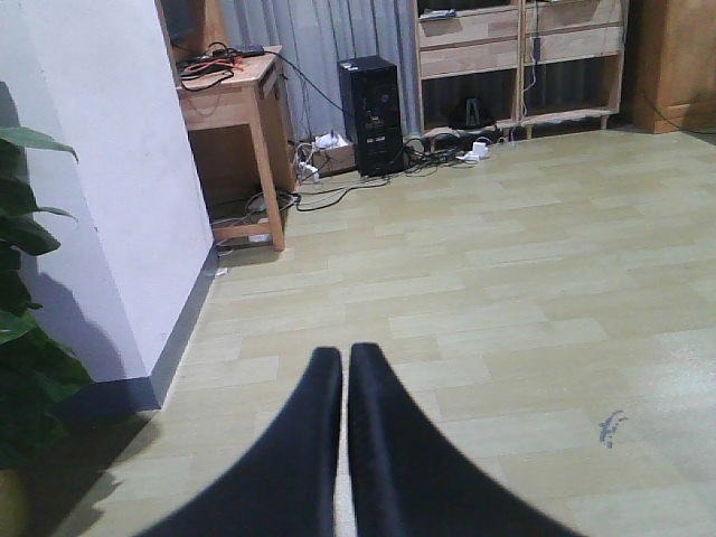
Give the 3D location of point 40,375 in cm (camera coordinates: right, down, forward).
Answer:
(-56.0, 23.8, 103.0)

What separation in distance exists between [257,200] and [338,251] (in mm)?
776

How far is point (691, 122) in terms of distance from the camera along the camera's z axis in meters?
3.17

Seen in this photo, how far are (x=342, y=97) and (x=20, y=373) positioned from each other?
259.2 centimetres

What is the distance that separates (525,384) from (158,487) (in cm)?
92.6

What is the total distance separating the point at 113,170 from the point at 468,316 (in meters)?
1.11

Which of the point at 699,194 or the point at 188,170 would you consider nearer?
the point at 188,170

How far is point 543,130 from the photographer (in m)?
3.51

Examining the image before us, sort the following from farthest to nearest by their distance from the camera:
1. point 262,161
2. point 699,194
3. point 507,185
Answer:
point 507,185 → point 699,194 → point 262,161

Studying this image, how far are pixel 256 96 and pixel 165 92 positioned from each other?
0.39 m

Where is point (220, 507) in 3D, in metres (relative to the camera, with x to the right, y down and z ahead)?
(-0.014, 0.030, 0.064)

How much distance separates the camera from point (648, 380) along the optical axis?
4.585 feet

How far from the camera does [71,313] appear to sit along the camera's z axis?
1377mm

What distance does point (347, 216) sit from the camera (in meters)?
2.63

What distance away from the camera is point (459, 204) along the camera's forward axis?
2.60 meters

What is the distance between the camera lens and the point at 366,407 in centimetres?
9.1

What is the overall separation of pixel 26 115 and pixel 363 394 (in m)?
1.32

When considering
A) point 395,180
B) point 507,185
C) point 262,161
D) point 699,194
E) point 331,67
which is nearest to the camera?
point 262,161

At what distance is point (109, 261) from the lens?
4.372ft

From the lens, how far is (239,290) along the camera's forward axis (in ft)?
6.86

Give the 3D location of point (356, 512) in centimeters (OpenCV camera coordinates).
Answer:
(0.2, 5.1, 10.6)

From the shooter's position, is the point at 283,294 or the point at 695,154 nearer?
the point at 283,294

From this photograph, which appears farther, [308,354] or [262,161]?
[262,161]
